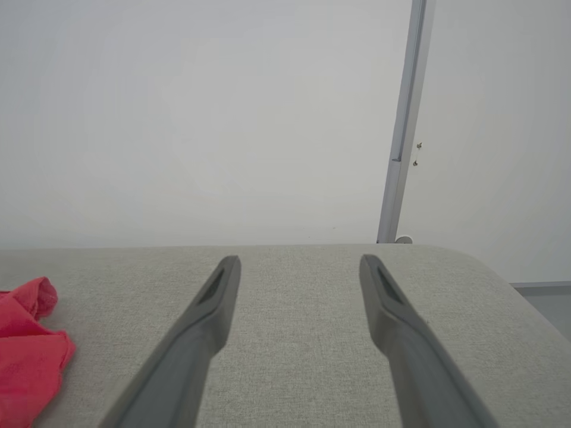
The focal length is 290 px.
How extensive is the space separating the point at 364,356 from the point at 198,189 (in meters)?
0.443

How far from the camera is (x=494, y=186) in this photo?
0.691 m

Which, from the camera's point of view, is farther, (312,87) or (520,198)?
(520,198)

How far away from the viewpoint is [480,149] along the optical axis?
0.648 meters

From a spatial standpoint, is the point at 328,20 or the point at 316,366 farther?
the point at 328,20

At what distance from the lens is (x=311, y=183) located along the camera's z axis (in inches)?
23.53

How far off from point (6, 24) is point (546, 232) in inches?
49.00

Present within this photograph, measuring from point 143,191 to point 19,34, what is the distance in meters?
0.315

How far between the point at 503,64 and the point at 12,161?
3.199 ft

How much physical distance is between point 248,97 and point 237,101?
0.072 ft

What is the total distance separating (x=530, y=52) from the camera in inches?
22.19

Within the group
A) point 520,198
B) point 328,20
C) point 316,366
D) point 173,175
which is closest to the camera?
point 316,366

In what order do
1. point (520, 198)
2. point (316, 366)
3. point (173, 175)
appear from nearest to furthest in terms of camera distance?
point (316, 366)
point (173, 175)
point (520, 198)

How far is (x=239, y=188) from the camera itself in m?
0.594

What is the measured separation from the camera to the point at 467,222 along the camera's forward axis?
2.395ft

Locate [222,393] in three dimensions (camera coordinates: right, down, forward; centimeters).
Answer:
(-5.1, 14.5, 23.8)

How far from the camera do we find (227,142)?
55.7cm

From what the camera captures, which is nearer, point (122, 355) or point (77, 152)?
point (122, 355)

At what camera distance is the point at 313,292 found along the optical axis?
35.2 cm

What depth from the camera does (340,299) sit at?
1.123ft

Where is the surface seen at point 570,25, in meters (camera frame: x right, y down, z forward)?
(0.572, -0.380, 0.546)

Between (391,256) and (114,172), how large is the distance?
1.713ft

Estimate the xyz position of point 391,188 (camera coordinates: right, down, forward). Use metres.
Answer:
(0.241, -0.057, 0.662)
